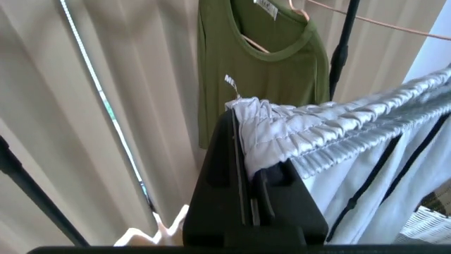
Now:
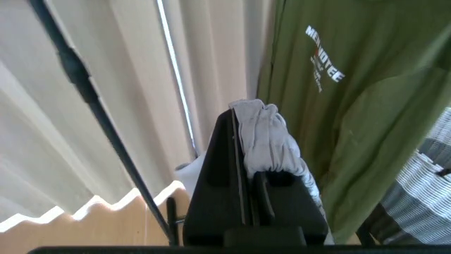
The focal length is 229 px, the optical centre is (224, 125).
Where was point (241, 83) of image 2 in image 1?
[181, 124]
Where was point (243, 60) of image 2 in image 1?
[179, 103]
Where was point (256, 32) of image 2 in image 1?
[187, 78]
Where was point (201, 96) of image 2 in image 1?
[143, 140]
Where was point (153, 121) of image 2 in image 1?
[94, 171]
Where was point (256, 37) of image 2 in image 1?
[187, 82]
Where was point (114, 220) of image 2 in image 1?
out of view
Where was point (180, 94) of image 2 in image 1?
[120, 141]
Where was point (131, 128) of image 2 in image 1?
[70, 181]
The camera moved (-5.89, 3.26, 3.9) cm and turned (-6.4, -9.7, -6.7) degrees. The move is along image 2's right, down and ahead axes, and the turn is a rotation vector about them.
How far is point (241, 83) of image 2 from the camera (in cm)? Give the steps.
Match in image 1: (181, 124)
Lens distortion: small
Without the rotation = (181, 124) rotated by (6.4, 9.7, 6.7) degrees = (222, 96)
Parallax in x = 222 - 241 = -19 px
Pixels from centre = 222 - 224 = -2 px
Depth = (focal length * move right - pixels from centre * move ahead) / parallax = (229 * (-5.89) - (-2) * 3.9) / (-19) = (-1348.81 - (-7.8)) / (-19) = -1341.01 / (-19) = 70.6 cm
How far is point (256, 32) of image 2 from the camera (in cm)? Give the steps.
Match in image 1: (187, 78)
Lens distortion: small
Without the rotation = (187, 78) rotated by (6.4, 9.7, 6.7) degrees = (233, 49)
Parallax in x = 233 - 256 = -23 px
Pixels from centre = 233 - 224 = 9 px
Depth = (focal length * move right - pixels from centre * move ahead) / parallax = (229 * (-5.89) - 9 * 3.9) / (-23) = (-1348.81 - 35.1) / (-23) = -1383.91 / (-23) = 60.2 cm
